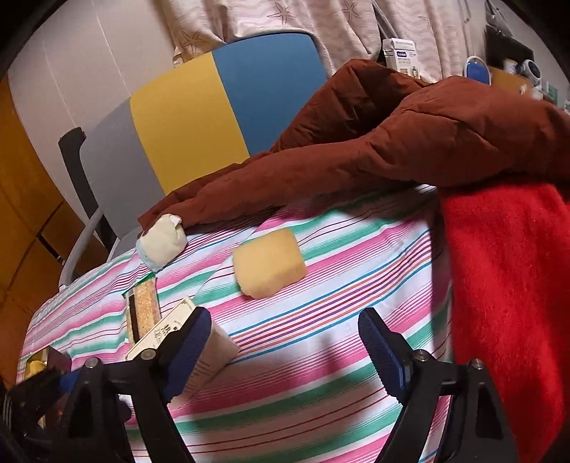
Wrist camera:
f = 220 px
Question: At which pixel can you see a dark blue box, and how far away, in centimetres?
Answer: I'd need a view that shows the dark blue box, and this one doesn't.

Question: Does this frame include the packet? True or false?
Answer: true

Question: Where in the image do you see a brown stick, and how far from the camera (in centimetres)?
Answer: This image doesn't seem to have a brown stick in it.

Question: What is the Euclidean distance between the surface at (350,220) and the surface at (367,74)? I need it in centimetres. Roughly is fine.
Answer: approximately 21 centimetres

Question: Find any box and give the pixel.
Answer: (218,351)

